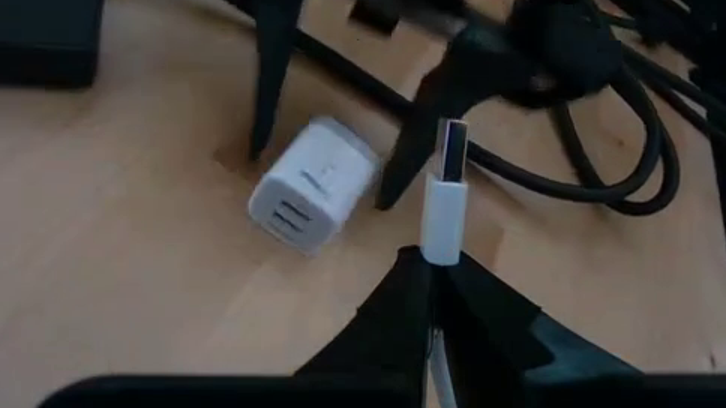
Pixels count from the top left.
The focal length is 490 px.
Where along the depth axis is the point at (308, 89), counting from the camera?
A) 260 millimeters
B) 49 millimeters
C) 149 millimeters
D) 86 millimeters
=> A
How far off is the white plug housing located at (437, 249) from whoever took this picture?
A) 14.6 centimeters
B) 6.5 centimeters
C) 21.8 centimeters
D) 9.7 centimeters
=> D
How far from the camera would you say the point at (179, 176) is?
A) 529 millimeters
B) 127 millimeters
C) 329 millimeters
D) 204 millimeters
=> D
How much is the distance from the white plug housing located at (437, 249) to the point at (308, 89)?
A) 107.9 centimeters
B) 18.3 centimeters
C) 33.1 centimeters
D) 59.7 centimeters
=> B
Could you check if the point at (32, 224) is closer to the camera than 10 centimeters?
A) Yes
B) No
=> B
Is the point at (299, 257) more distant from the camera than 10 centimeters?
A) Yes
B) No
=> A
